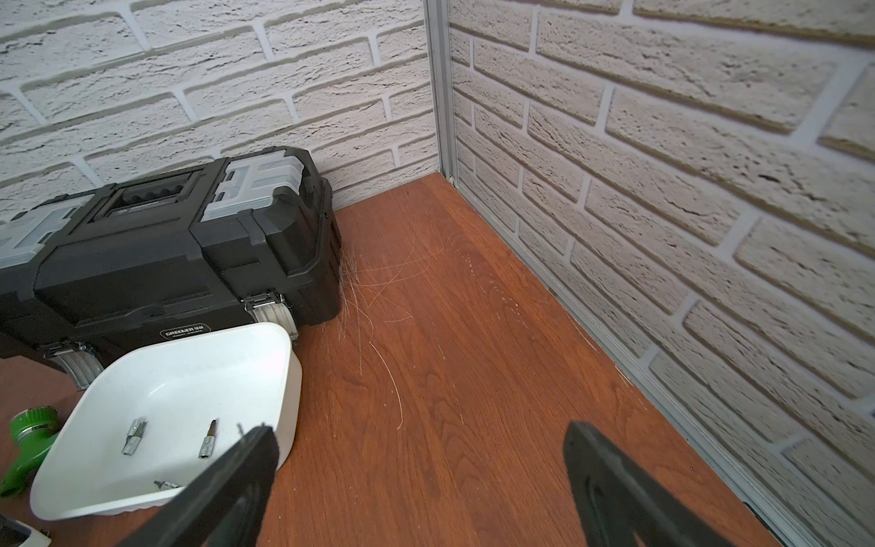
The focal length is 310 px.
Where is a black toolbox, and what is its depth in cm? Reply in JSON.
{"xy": [189, 251], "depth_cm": 32.6}
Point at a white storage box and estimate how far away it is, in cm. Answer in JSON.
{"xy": [226, 377], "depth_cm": 40.2}
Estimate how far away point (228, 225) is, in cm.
33.0
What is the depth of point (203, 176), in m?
0.411
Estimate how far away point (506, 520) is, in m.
0.278
